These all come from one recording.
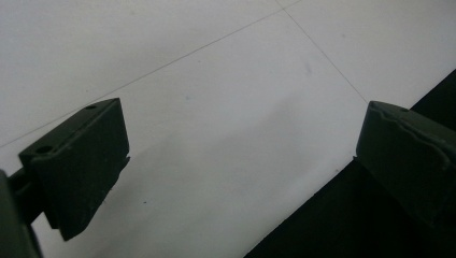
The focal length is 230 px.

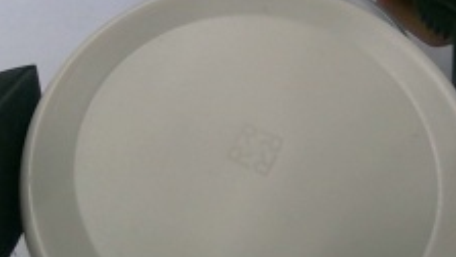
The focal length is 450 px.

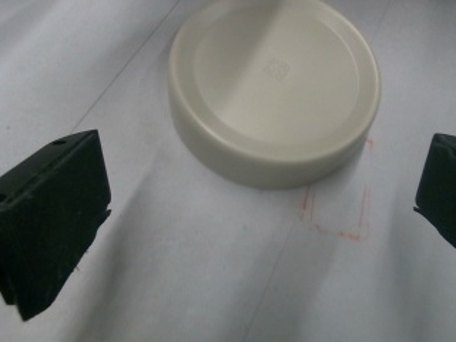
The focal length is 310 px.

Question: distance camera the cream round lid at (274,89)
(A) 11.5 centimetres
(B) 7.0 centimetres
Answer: (A)

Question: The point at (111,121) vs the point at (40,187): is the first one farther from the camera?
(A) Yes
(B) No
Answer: (A)

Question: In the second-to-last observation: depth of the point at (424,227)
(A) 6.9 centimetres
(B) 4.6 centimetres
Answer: (A)

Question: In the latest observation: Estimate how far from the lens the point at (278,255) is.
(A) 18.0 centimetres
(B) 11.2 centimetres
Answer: (B)

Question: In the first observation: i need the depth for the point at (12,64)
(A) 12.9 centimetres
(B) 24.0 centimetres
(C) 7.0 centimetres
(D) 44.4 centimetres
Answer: (A)

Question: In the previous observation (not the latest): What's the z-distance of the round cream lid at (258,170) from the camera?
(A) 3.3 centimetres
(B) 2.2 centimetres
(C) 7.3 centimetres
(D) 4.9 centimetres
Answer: (C)

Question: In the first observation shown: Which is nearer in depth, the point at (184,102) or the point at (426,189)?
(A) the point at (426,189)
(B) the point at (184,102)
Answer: (A)

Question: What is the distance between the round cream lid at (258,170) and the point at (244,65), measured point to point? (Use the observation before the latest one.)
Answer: 1.9 centimetres

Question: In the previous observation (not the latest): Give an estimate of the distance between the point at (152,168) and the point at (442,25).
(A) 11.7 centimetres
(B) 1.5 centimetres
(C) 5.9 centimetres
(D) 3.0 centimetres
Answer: (A)

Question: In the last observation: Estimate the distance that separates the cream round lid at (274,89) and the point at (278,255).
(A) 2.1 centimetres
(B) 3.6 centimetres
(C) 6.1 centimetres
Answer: (C)

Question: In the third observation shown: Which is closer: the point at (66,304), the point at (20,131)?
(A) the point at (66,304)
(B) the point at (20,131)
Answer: (A)

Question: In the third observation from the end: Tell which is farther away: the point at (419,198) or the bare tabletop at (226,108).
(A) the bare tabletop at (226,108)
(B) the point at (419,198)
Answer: (A)

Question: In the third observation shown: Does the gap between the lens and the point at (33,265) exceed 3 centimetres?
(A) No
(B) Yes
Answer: (B)

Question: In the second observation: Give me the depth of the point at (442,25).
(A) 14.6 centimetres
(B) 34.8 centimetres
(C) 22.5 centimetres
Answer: (A)

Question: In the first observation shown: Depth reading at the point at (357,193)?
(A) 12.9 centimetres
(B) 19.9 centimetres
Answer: (A)

